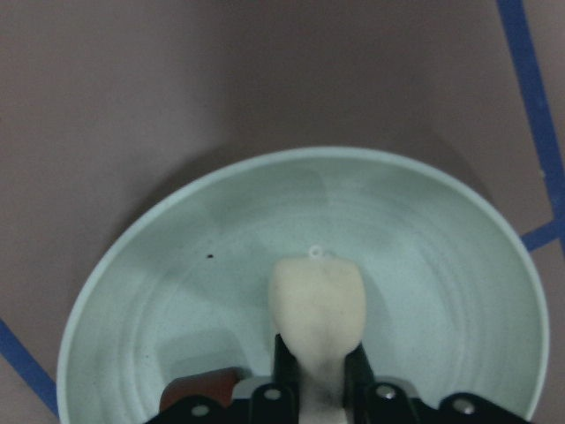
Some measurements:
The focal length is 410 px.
Is the spot at (374, 15) nearer than 300 millimeters to the camera or not? Reply YES or NO.
Answer: YES
Looking at this photo, what's the depth of the spot at (410, 126)? Use a full sentence.
Answer: The depth of the spot at (410, 126) is 166 millimeters.
Is the spot at (51, 299) nearer than 100 millimeters to the camera or not? Reply YES or NO.
Answer: NO
Estimate the camera's range to the spot at (543, 137). Use a full sentence.
Answer: Relative to the camera, the spot at (543, 137) sits at a depth of 173 millimeters.
Compute the depth of the spot at (142, 147) in camera coordinates. Use a full sentence.
Answer: Along the camera's viewing axis, the spot at (142, 147) is 156 millimeters out.
Could you work out the distance between the spot at (374, 15) and the spot at (142, 147)? Use a full sentence.
Answer: The spot at (374, 15) and the spot at (142, 147) are 101 millimeters apart.
Camera-to-spot at (178, 105) range? Use a full sentence.
Answer: The spot at (178, 105) has a depth from the camera of 154 millimeters.
